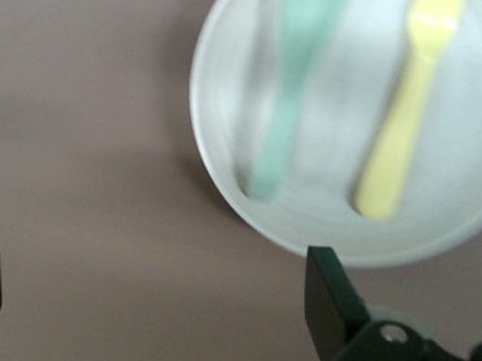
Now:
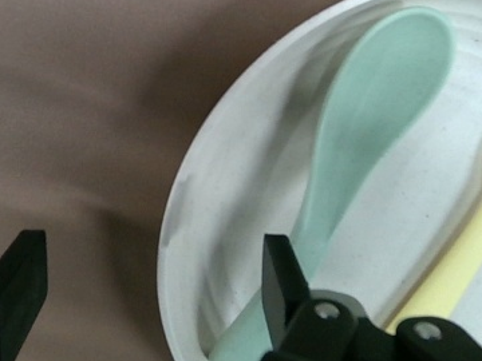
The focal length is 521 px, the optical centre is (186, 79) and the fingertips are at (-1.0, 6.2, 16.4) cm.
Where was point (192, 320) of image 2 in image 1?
[230, 173]
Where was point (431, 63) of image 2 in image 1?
out of view
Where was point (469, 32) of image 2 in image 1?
out of view
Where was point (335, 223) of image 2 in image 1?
[303, 90]
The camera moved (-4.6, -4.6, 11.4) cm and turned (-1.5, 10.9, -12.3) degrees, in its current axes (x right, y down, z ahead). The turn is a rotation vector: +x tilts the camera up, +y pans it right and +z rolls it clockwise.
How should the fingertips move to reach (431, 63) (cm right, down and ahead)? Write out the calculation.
Match in image 1: out of view, so can't triangulate
Estimated depth ~ 18.0 cm
Right of the camera = (x - centre x) * depth / focal length = (431 - 186) * 18.0 / 521 = 8.5 cm
Down from the camera = (y - centre y) * depth / focal length = (63 - 79) * 18.0 / 521 = -0.6 cm
Offset = (right, down, depth) - fingertips = (8.5, -0.6, 18.0) - (-1.0, 6.2, 16.4) = (9.5, -6.8, 1.6) cm
Between the fingers? no
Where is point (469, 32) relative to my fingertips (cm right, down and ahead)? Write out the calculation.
Match in image 1: out of view, so can't triangulate
Estimated depth ~ 19.1 cm
Right of the camera = (x - centre x) * depth / focal length = (469 - 186) * 19.1 / 521 = 10.4 cm
Down from the camera = (y - centre y) * depth / focal length = (32 - 79) * 19.1 / 521 = -1.7 cm
Offset = (right, down, depth) - fingertips = (10.4, -1.7, 19.1) - (-1.0, 6.2, 16.4) = (11.4, -7.9, 2.7) cm
Between the fingers? no
